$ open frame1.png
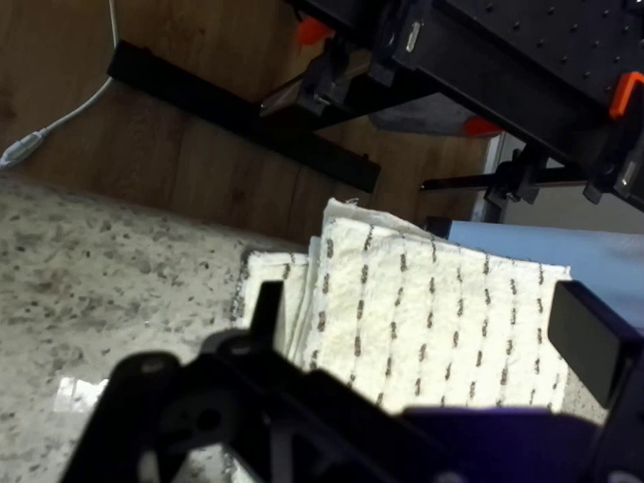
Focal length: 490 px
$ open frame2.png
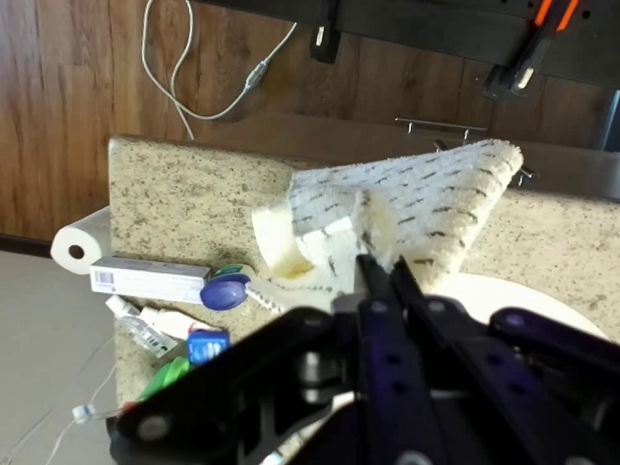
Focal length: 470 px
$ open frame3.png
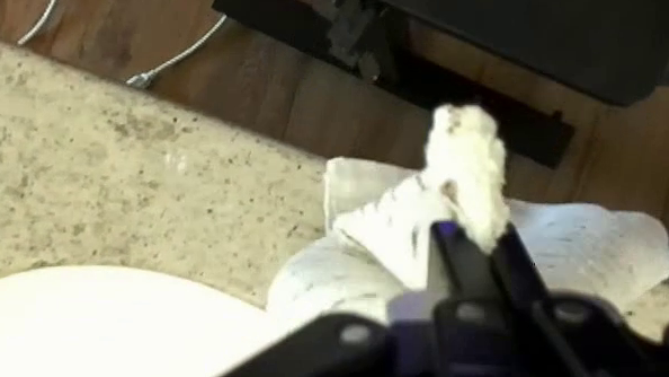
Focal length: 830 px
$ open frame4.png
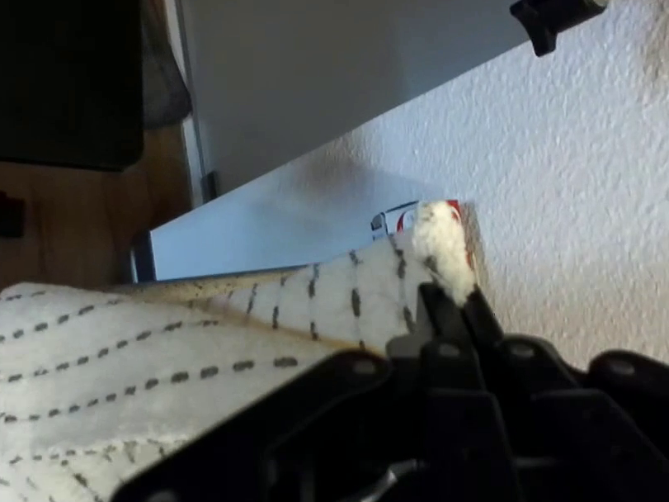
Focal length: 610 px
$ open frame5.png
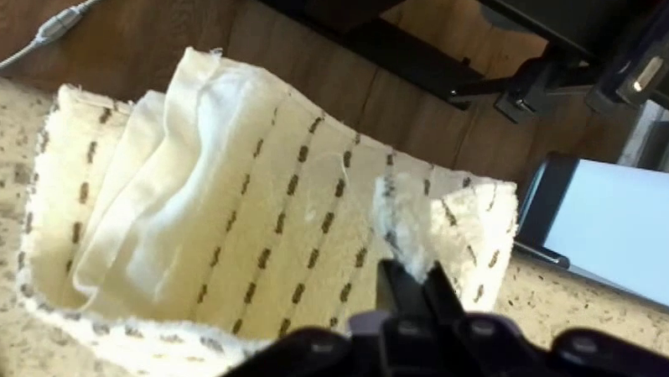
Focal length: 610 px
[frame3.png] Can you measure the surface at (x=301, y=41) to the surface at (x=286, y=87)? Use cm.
11.4 cm

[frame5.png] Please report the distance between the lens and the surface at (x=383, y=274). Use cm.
16.1 cm

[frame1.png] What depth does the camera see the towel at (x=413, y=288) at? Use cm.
27.1 cm

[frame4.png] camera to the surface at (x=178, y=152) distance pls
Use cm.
148.0 cm

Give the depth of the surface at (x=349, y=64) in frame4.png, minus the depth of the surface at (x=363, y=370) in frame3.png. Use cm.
90.2 cm

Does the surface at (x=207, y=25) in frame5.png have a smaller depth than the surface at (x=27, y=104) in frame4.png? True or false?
false

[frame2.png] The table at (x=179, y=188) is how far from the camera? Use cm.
54.3 cm

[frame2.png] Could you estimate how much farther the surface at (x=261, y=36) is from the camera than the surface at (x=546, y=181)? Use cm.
79.0 cm

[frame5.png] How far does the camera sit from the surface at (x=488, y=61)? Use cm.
126.3 cm

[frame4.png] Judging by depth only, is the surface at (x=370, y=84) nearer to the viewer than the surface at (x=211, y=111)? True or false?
true

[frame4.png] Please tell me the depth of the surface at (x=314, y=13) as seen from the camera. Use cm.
109.2 cm

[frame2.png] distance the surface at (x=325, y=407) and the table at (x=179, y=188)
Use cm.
45.9 cm

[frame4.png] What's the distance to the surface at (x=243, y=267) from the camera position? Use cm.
95.0 cm

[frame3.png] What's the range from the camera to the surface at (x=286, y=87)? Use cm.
147.7 cm

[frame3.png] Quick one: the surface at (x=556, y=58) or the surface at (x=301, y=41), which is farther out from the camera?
the surface at (x=301, y=41)

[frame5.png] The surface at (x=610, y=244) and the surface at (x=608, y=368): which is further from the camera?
the surface at (x=610, y=244)

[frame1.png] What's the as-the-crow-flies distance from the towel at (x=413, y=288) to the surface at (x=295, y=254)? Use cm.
6.8 cm

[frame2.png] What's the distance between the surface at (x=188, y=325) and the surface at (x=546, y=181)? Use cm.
47.4 cm

